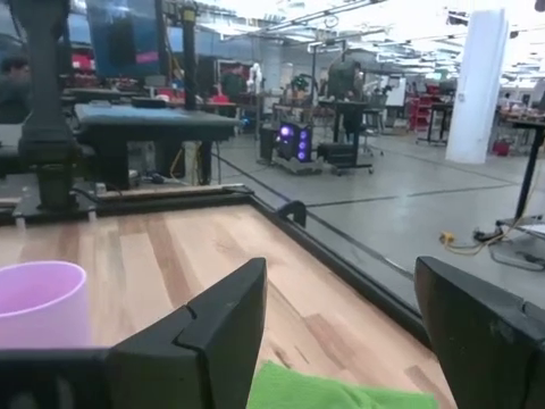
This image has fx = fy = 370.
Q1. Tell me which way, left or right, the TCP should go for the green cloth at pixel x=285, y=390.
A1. Pretty sure it's left.

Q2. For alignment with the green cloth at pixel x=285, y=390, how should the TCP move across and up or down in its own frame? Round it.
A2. It's 2 cm left and 15 cm down.

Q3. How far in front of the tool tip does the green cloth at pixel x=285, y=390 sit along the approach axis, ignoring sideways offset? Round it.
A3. Roughly 10 cm.

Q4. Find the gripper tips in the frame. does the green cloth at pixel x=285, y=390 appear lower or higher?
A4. The green cloth at pixel x=285, y=390 is lower in the frame.

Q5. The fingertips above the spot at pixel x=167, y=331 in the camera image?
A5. Yes.

